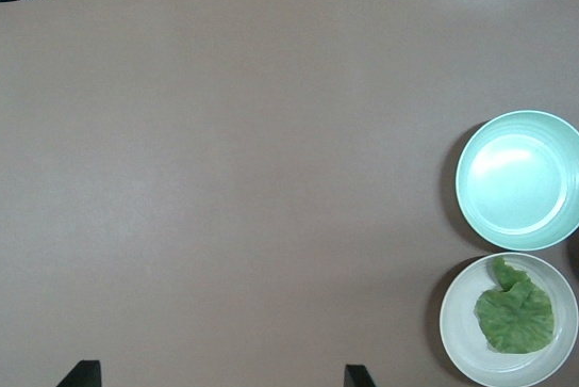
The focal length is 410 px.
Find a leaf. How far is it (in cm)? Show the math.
Position in the image: (516, 322)
Edges: (480, 296), (554, 327)
Apparent size = √((554 − 480)² + (327 − 296)²) = 80 px
True size ≈ 11.2 cm
Depth = focal length × true size ÷ apparent size = 410 × 11.2 ÷ 80 = 57.4 cm
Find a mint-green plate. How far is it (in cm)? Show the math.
Position in the image: (520, 171)
Edges: (520, 111), (520, 250)
Apparent size = 250 − 111 = 139 px
True size ≈ 19.7 cm
Depth = focal length × true size ÷ apparent size = 410 × 19.7 ÷ 139 = 58.1 cm
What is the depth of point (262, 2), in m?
0.59
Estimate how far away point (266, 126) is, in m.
0.60
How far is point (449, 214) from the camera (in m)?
0.60
